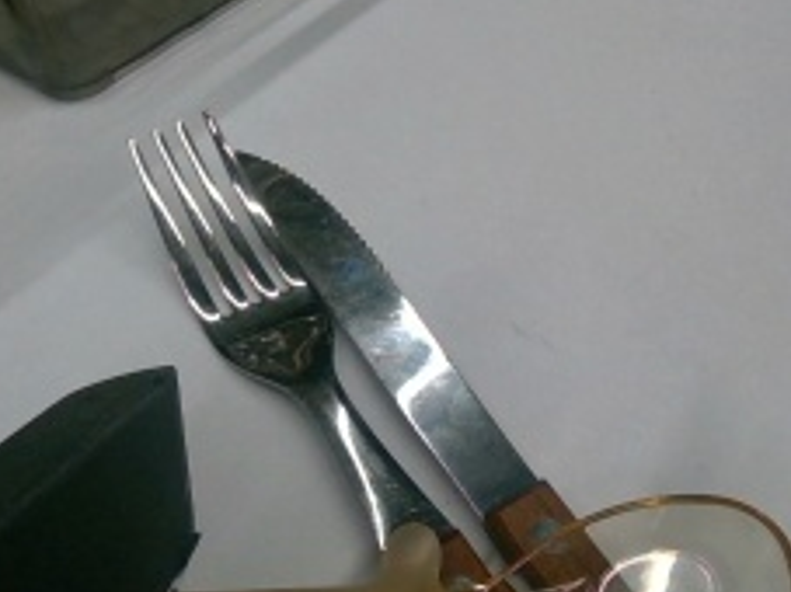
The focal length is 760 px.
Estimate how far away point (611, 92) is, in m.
0.214
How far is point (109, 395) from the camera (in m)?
0.080
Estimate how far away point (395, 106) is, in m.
0.202
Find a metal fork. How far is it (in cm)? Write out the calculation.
Position in the image: (256, 304)
Edge pixels: (239, 364), (326, 314)
Span in pixels = sqrt((326 - 239)^2 + (364 - 314)^2) = 100 px
Real span: about 2.0 cm
Distance from the camera = focal length * real span / span in pixels = 760 * 2.0 / 100 = 15.2 cm
